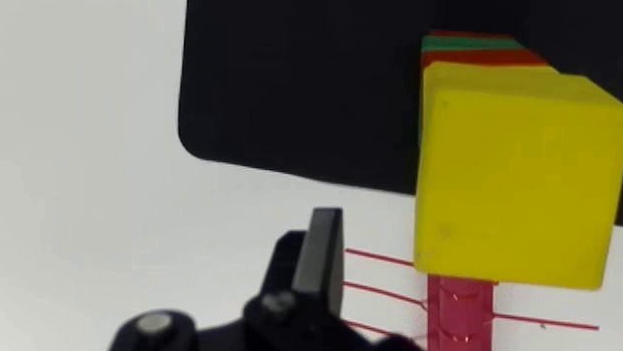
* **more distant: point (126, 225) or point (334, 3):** Point (126, 225)
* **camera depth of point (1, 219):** 50 centimeters
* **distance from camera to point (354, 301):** 48 centimeters
